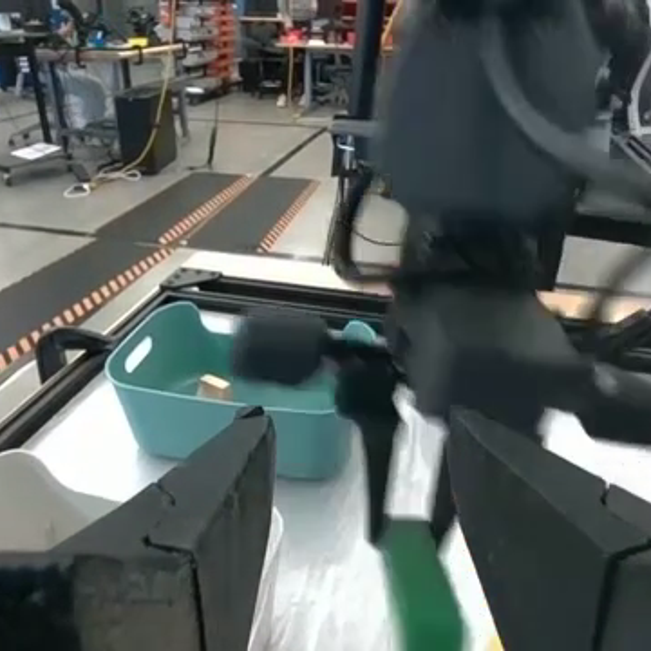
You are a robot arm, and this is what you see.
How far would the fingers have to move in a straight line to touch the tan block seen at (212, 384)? 44.5 cm
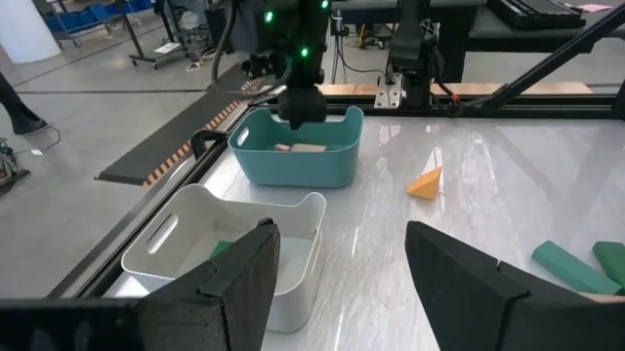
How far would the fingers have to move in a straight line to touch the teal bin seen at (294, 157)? 37.4 cm
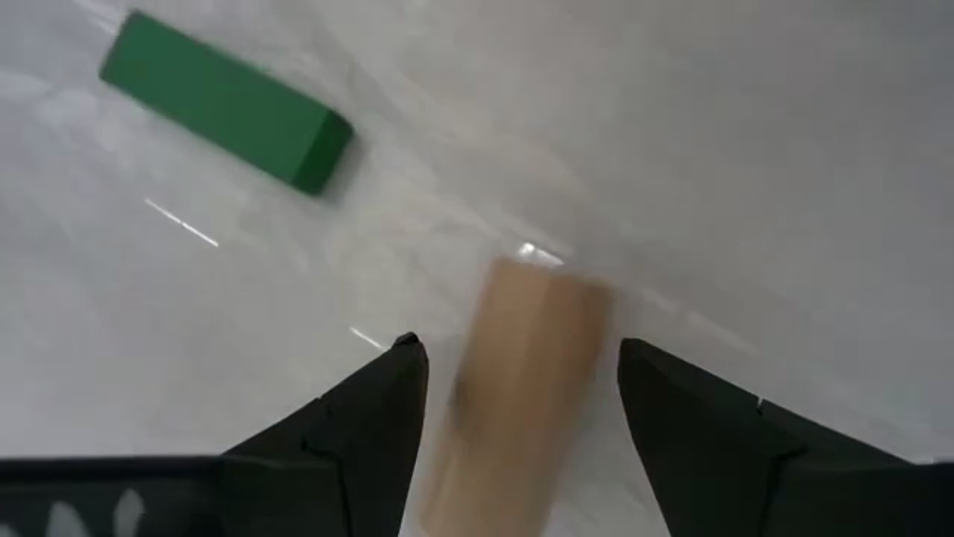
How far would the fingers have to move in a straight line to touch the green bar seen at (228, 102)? 11.4 cm
